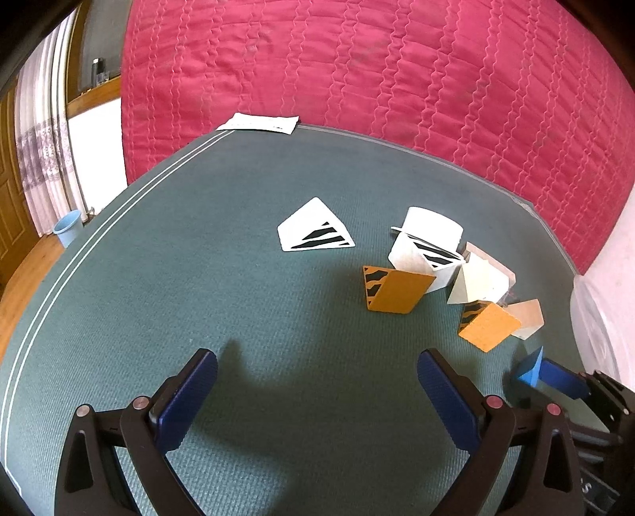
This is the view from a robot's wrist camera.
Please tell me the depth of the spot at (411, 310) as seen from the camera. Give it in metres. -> Depth: 0.162 m.
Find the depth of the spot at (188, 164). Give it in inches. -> 10.5 in, roughly.
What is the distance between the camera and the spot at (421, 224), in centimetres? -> 16.9 cm.
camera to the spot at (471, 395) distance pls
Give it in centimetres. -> The camera is 6.6 cm from the spot at (471, 395).
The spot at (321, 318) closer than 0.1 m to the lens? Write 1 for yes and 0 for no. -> 0
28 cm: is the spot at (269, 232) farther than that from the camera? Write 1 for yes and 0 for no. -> 0
